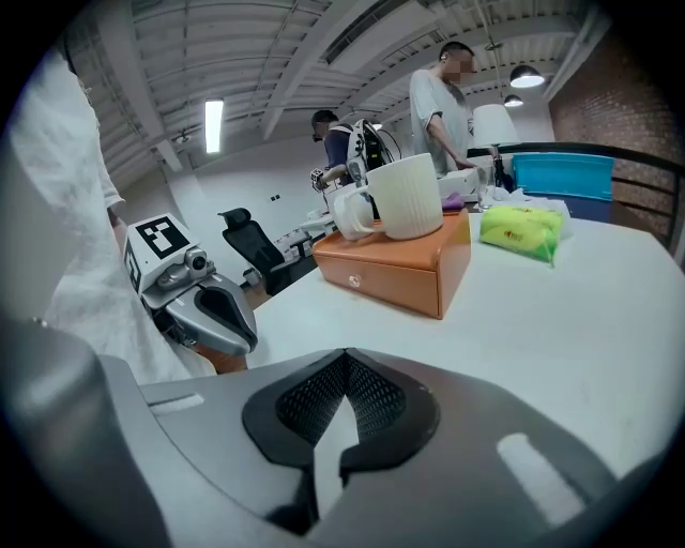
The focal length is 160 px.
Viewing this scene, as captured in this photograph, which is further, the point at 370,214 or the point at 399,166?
the point at 370,214

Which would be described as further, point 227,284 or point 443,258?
point 227,284

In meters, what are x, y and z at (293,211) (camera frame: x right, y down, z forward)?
(-1.141, -1.324, 3.545)

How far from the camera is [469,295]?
0.169m

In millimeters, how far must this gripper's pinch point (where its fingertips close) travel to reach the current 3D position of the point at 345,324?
106

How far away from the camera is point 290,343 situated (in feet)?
0.692

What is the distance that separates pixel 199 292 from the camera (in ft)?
0.510

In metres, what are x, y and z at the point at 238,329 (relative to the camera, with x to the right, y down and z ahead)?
(-0.112, 0.065, 0.149)

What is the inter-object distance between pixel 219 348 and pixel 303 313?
0.487 ft

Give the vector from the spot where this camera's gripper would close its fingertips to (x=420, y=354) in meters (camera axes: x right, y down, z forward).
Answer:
(0.082, 0.031, 0.031)

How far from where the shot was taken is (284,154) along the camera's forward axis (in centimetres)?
317.8

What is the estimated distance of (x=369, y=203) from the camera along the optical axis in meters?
0.241

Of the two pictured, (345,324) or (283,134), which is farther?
(283,134)

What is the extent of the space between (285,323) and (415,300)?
0.206 meters

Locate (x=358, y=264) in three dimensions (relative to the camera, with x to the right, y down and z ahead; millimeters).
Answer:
(20, -5, 215)

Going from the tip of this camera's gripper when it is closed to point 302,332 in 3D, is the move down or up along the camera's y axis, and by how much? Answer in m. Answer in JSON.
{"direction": "down", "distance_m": 0.041}

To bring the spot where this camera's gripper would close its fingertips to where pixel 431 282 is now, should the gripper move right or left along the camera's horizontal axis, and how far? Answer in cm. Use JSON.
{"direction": "right", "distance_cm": 9.1}

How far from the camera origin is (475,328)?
0.133 m

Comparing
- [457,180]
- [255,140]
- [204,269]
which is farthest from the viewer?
[255,140]

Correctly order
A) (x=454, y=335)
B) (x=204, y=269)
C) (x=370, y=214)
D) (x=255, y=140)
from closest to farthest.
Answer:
(x=454, y=335) < (x=204, y=269) < (x=370, y=214) < (x=255, y=140)

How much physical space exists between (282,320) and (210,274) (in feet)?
0.456

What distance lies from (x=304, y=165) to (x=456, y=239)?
4.255 m

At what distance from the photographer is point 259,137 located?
8.955 feet

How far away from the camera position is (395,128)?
147.76 inches

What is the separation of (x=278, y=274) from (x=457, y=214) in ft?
3.811

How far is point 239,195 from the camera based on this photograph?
2.893 metres

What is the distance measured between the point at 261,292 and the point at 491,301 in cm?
298.2
